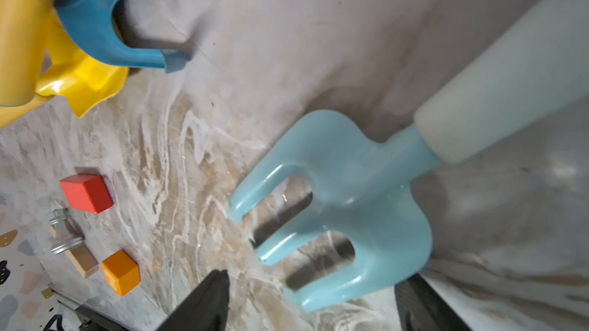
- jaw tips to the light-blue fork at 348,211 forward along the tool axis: 1 cm
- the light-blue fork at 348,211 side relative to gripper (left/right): right
